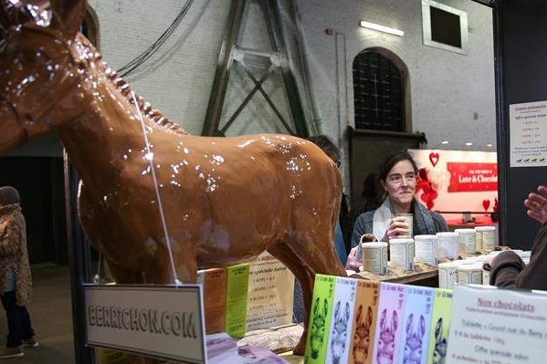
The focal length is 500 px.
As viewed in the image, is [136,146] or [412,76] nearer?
[136,146]

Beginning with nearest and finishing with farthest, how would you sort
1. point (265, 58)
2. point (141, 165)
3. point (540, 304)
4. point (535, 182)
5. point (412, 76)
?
point (540, 304)
point (141, 165)
point (535, 182)
point (265, 58)
point (412, 76)

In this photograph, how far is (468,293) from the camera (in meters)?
0.81

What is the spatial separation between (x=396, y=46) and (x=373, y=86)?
3.09ft

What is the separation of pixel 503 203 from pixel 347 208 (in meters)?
3.22

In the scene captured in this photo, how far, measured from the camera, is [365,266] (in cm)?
195

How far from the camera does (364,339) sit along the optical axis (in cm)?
104

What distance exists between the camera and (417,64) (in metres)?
9.90

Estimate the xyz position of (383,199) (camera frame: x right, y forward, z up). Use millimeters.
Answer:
(768, 3438, -121)

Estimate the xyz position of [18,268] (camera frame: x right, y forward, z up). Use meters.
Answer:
(-2.40, 4.96, -0.83)

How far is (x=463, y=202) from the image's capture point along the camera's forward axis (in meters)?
8.40

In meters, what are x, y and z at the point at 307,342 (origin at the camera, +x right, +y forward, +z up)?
(0.08, 1.17, -0.38)

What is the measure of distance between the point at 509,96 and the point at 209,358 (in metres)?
2.93

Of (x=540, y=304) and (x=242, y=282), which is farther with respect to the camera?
(x=242, y=282)

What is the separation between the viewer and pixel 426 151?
26.3 ft

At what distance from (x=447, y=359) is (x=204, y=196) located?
577mm

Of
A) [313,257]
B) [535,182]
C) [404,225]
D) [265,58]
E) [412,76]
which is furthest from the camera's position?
[412,76]

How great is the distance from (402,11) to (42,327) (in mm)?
8084

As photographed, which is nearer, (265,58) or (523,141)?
(523,141)

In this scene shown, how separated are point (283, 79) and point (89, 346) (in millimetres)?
7208

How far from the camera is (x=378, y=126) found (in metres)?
9.46

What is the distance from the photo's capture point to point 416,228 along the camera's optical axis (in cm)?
309

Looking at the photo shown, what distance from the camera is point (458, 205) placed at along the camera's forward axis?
328 inches
